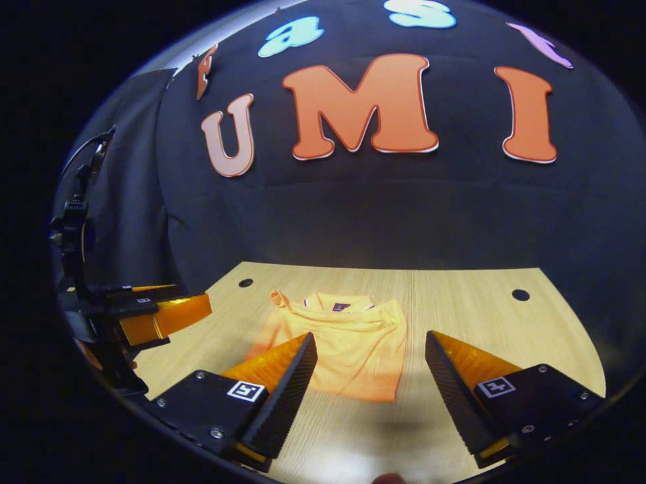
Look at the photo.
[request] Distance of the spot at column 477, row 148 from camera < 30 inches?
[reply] Yes
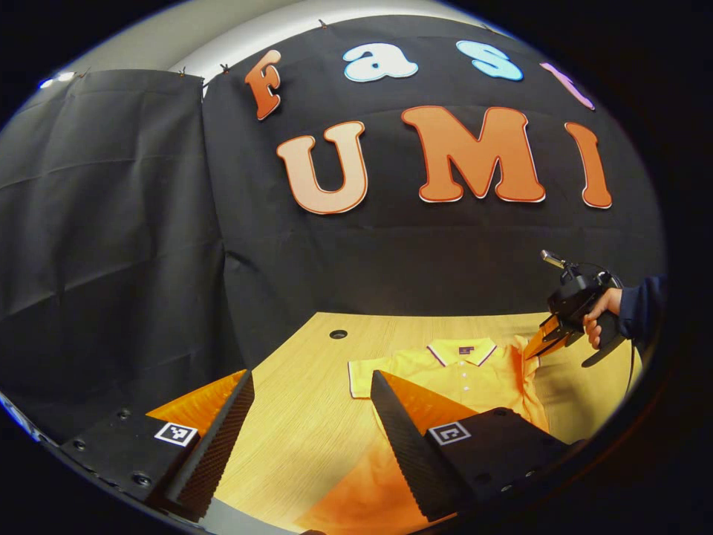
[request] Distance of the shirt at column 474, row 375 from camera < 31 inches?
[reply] Yes
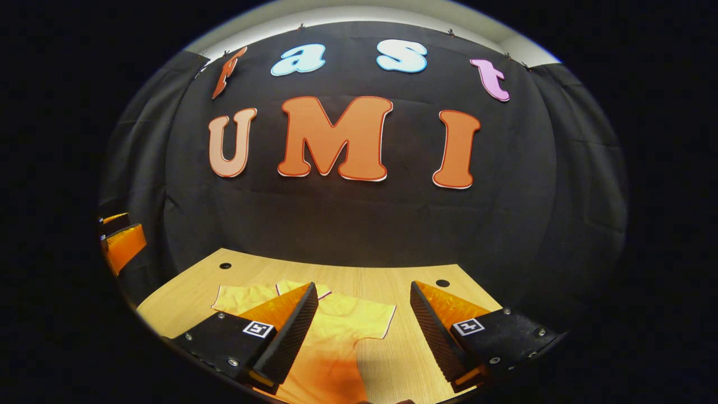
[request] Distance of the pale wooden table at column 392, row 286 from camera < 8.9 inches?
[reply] No
